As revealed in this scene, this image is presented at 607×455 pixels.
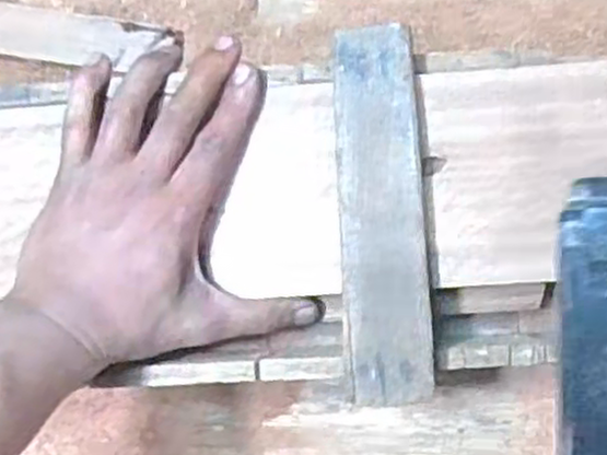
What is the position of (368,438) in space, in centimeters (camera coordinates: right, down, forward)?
(4.2, 13.5, 52.5)

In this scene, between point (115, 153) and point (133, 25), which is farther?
point (133, 25)

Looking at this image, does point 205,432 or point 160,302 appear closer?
point 160,302

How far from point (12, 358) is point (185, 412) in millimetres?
185

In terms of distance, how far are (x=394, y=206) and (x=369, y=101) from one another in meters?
0.055

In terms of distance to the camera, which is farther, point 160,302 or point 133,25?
point 133,25

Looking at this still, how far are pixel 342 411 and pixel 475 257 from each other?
0.528ft

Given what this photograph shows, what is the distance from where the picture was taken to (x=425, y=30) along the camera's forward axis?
52.0cm

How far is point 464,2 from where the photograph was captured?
0.515 m

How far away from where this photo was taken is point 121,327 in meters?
0.414

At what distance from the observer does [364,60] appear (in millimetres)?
416

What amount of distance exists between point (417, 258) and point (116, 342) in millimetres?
154

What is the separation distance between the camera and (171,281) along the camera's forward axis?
1.383 feet

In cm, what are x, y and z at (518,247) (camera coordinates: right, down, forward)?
(11.2, 1.1, 42.0)

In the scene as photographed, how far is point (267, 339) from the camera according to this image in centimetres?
47.6

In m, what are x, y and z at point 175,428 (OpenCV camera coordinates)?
(-0.083, 0.131, 0.548)

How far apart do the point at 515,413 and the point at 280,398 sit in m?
0.150

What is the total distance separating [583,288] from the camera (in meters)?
0.386

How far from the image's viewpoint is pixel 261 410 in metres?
0.536

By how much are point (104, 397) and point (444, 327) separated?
0.236 m

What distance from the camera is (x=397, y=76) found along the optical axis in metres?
0.413
